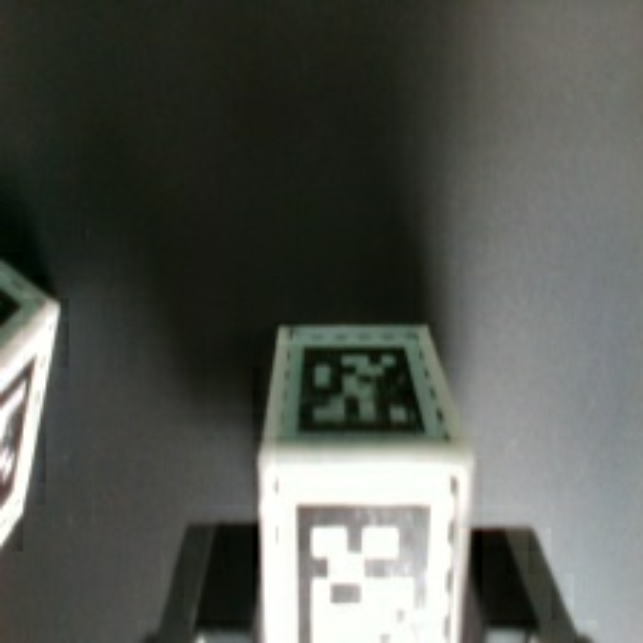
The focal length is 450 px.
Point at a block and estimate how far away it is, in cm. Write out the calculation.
Location: (365, 463)
Edges: (259, 485), (469, 485)
Span in the image = 469 - 259 = 210 px
Real span ≈ 2.9 cm
Distance = focal length * real span / span in the image = 450 * 2.9 / 210 = 6.2 cm
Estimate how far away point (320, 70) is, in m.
0.08
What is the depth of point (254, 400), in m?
0.09
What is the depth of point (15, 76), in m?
0.08
